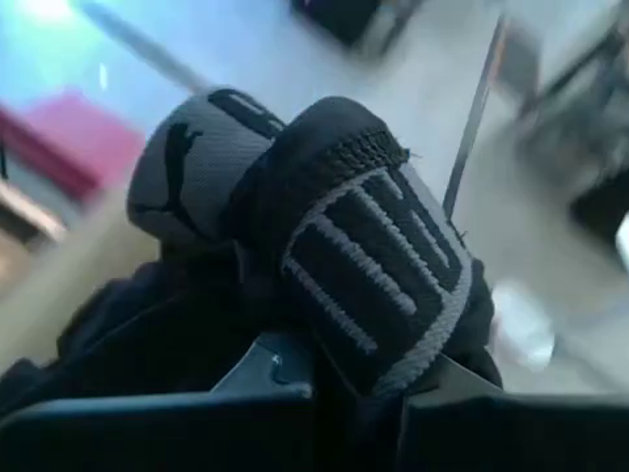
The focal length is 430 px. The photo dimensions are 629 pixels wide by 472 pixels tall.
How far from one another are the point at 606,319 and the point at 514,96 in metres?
1.741

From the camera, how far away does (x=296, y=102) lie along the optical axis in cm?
204.0

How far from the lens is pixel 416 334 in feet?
0.242

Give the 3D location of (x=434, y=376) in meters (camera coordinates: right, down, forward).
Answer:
(0.018, 0.021, 0.065)

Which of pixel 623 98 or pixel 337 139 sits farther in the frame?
pixel 623 98

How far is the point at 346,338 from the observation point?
0.077 meters

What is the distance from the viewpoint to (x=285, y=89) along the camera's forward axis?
204.2 cm

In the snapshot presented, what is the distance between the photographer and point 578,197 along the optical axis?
2810mm

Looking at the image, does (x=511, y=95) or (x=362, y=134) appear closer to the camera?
(x=362, y=134)

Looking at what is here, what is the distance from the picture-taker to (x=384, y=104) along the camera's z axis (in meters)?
2.385

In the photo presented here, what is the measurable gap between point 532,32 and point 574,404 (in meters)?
3.847

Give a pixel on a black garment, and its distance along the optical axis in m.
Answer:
(305,262), 0.080 m

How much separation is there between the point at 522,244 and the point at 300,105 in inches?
55.75

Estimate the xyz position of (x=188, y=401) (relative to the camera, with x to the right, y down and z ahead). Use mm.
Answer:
(-11, 14, 35)

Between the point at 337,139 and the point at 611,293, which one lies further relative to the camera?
the point at 611,293

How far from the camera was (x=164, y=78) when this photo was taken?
69.20 inches

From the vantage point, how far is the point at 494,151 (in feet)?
8.965

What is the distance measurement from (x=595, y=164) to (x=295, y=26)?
2.242 metres
